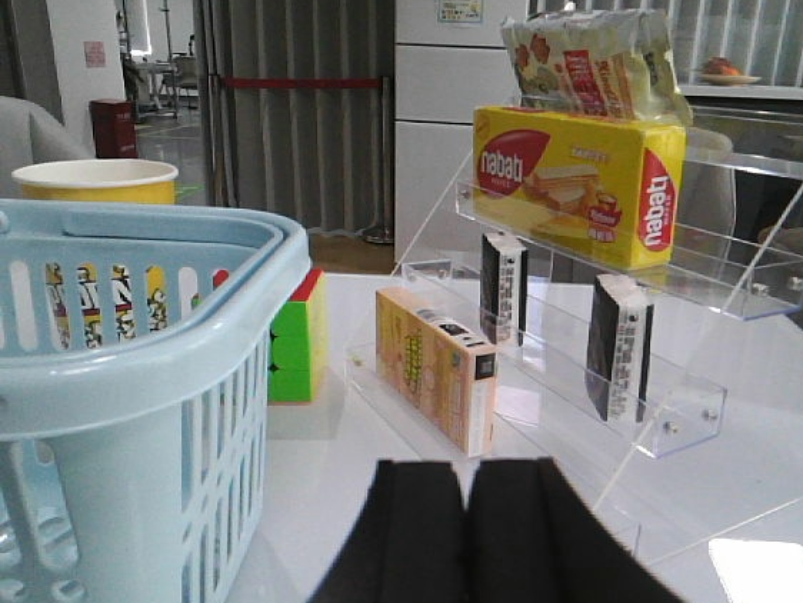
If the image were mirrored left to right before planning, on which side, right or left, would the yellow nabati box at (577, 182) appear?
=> Left.
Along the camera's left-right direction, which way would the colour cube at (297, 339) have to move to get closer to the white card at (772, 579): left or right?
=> Right.
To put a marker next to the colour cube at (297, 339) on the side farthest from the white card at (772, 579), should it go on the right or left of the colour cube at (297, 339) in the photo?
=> Left.
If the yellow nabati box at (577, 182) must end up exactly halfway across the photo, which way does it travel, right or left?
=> Left.
